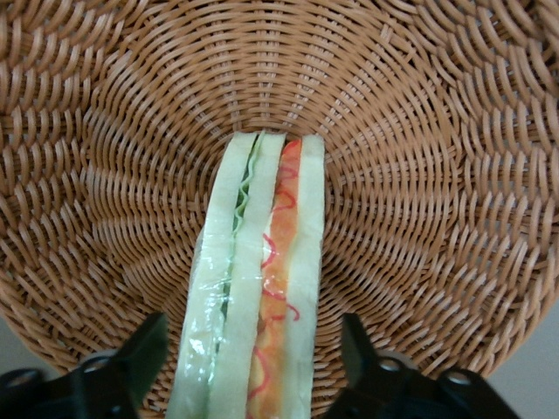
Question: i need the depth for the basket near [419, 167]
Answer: I'd say 18.4 centimetres.

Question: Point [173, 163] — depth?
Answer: It's 19.0 centimetres away.

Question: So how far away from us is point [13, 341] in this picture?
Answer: Around 24.4 centimetres.

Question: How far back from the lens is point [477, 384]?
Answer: Point [477, 384] sits about 9.7 centimetres away.

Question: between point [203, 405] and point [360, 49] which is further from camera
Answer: The farther one is point [360, 49].

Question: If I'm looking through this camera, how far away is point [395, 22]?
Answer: It's about 16.5 centimetres away.

